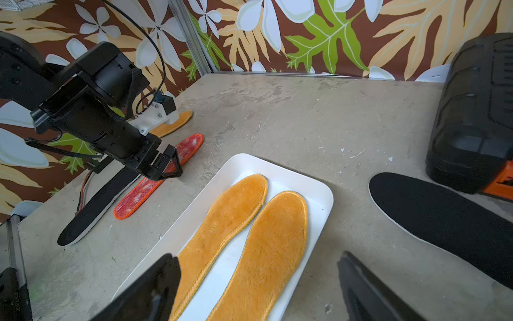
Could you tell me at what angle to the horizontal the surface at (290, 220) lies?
3 deg
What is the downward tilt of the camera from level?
45 deg
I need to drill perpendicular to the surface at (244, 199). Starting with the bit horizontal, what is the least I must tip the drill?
83 deg
